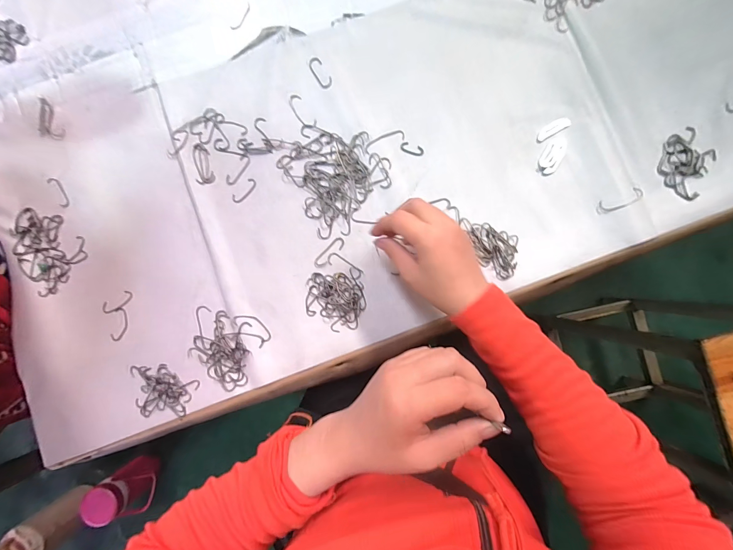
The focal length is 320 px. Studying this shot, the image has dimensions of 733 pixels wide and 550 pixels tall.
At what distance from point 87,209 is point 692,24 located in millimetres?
766

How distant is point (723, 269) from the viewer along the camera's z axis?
1.119 meters

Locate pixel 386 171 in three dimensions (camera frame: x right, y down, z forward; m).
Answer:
(0.024, -0.123, 0.377)

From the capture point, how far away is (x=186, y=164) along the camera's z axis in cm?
38.4

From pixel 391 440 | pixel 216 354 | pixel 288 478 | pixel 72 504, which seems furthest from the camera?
pixel 72 504

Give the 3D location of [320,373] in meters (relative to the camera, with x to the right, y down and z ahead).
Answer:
(-0.054, 0.115, 0.371)

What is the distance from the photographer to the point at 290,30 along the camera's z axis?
15.43 inches

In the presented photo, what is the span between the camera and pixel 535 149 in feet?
1.237

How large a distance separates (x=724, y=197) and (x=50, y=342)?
0.794 metres

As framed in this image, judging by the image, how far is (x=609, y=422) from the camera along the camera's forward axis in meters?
0.248

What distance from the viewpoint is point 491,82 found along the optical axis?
1.251ft

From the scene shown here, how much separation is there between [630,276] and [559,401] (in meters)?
1.158

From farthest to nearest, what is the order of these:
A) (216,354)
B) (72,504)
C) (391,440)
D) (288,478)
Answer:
(72,504) → (216,354) → (288,478) → (391,440)

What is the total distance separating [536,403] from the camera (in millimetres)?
262

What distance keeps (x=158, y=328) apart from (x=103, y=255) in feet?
0.371

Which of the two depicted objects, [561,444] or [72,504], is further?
[72,504]

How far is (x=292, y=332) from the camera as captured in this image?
0.369 meters

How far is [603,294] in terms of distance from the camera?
1.131m

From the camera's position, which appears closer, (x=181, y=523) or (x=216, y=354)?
(x=181, y=523)

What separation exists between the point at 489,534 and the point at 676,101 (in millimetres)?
498

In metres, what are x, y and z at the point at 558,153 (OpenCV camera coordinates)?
(0.224, -0.143, 0.372)

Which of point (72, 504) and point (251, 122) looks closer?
point (251, 122)

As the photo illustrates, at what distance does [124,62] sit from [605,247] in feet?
2.044
